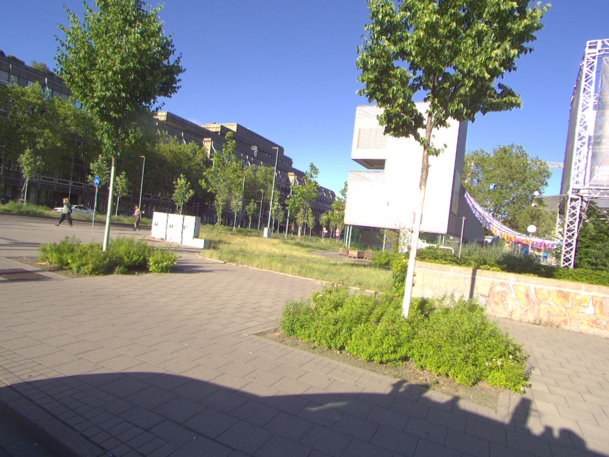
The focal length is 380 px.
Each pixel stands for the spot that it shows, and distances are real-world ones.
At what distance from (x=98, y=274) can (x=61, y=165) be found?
2248 inches

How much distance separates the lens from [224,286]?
26.0ft

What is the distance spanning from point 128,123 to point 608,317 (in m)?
10.9

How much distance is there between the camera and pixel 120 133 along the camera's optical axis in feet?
29.1

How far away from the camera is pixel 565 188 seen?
1566 centimetres

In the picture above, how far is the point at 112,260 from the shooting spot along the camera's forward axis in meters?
8.09

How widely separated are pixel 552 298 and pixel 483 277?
1325 mm

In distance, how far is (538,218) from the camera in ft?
221

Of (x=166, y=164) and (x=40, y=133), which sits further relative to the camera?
(x=166, y=164)

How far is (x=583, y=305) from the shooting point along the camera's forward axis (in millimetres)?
7243

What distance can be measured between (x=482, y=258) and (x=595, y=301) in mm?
6083

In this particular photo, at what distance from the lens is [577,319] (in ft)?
23.8

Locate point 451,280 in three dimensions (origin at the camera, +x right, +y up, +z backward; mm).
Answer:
(3356, -1133, -8480)

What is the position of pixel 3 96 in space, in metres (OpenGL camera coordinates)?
(-37.55, 15.85, -47.79)

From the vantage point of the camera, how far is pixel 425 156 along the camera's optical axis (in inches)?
209

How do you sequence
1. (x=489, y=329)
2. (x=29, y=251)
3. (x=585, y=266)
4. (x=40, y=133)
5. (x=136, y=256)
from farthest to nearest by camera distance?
1. (x=40, y=133)
2. (x=585, y=266)
3. (x=29, y=251)
4. (x=136, y=256)
5. (x=489, y=329)

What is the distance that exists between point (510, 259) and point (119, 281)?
13738 millimetres

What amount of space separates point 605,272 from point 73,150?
65.7 meters

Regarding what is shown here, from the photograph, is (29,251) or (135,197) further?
(135,197)

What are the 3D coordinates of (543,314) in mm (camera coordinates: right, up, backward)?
(4865, -1686, -7543)

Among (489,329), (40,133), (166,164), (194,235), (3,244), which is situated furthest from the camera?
(166,164)

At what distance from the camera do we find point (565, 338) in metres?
6.55
